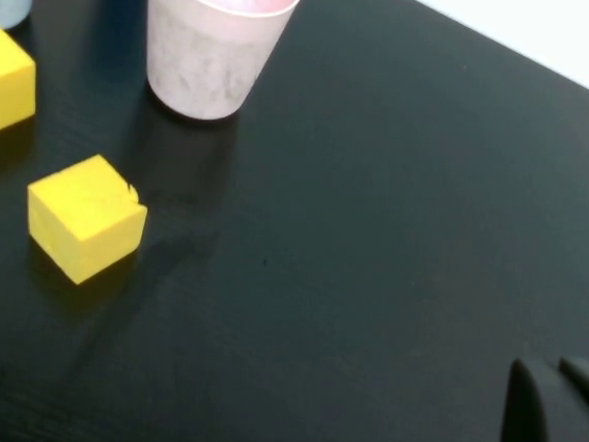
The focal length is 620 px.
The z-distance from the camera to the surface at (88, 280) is 0.299 m.
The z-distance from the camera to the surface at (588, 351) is 0.388 m.
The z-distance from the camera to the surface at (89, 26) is 0.397 m.
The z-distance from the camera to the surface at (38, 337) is 0.276 m.
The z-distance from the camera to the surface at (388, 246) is 0.379 m.
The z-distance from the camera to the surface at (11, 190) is 0.313 m.
